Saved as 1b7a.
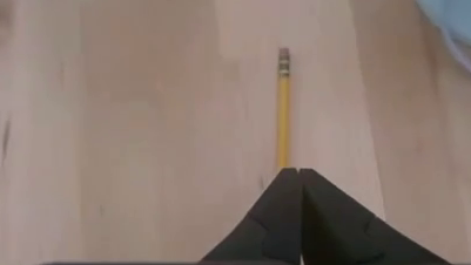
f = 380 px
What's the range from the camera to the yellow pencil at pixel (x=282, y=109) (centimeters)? about 24.6 cm
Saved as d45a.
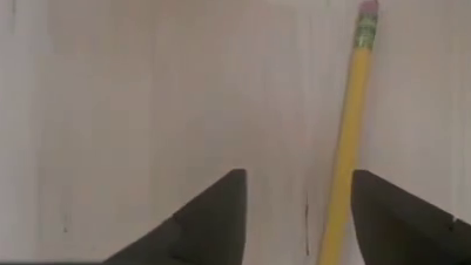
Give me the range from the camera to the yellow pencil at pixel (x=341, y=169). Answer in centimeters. about 15.2 cm
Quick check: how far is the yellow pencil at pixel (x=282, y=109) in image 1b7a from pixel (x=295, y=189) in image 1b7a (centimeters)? about 16.0 cm
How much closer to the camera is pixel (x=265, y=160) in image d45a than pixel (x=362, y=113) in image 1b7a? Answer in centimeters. 8.6 cm
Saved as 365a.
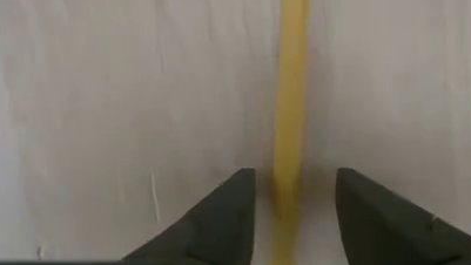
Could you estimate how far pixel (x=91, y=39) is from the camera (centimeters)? about 9.7 cm
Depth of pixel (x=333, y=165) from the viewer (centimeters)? about 9.3 cm
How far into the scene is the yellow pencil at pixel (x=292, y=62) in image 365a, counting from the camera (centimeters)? about 9.0 cm
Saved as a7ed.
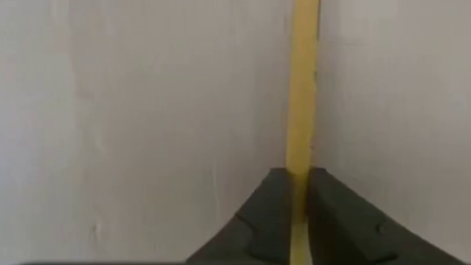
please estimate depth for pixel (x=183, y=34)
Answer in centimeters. about 9.5 cm
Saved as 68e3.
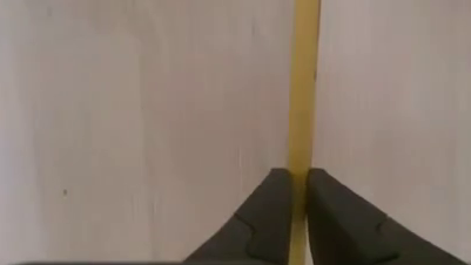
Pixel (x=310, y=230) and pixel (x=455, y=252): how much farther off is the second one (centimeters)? about 5.2 cm
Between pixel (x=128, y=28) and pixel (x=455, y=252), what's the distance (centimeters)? about 15.7 cm
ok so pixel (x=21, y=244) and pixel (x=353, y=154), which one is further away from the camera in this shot pixel (x=21, y=244)
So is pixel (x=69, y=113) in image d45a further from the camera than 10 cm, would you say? yes
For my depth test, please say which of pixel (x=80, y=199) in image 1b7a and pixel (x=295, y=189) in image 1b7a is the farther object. pixel (x=80, y=199) in image 1b7a
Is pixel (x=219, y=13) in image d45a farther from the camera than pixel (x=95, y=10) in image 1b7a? no
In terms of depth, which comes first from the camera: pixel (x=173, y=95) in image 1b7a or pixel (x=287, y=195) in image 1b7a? pixel (x=287, y=195) in image 1b7a
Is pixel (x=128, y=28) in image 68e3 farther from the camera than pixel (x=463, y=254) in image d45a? yes
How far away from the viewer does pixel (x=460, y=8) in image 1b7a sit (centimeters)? about 24.2 cm
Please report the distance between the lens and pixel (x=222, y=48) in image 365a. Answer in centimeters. about 9.3 cm
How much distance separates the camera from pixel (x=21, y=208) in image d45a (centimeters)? about 16.2 cm
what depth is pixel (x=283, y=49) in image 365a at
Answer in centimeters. about 9.0 cm
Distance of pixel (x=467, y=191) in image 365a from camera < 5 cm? no
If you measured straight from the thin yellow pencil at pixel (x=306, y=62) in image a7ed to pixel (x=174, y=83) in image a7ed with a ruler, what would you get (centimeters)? about 3.3 cm
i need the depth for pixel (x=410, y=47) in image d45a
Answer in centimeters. about 15.2 cm
